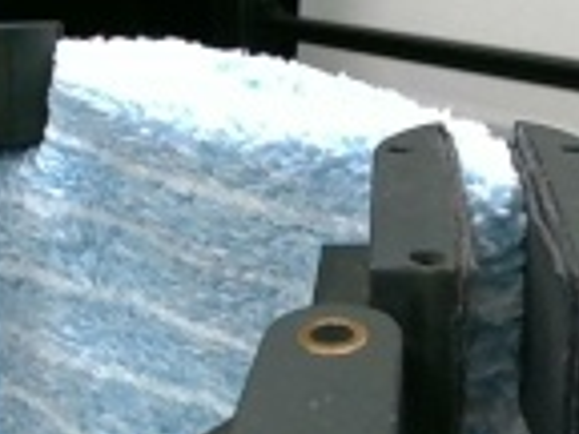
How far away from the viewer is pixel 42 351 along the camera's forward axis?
0.608 feet

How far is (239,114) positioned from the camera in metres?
0.147

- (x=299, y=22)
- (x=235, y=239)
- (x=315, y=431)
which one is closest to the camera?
(x=315, y=431)

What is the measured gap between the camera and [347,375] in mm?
65

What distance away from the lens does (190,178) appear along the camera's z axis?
152 mm

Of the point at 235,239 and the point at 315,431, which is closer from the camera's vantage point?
the point at 315,431

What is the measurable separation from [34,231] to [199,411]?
51 millimetres

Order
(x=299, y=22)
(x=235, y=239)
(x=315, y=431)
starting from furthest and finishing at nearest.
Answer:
(x=299, y=22) > (x=235, y=239) > (x=315, y=431)

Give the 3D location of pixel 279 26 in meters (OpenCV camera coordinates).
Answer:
(-0.015, -0.340, 1.546)

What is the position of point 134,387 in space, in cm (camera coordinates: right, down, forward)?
(-2.8, 3.2, 17.3)

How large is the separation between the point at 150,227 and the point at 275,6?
146.5 centimetres

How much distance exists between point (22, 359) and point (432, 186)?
12.4 cm

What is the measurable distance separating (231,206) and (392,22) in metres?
1.626

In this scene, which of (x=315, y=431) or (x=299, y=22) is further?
(x=299, y=22)

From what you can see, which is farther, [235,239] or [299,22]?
[299,22]

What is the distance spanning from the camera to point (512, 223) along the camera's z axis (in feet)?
0.319

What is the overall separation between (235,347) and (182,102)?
45 mm

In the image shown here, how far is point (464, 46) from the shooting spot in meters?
1.270

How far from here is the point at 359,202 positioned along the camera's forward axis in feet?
0.407

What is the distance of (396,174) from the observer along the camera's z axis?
0.094 metres

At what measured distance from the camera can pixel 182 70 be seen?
17.0cm

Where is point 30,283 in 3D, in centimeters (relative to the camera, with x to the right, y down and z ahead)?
(-5.1, 1.3, 18.4)

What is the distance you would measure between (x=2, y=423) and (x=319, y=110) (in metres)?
0.107
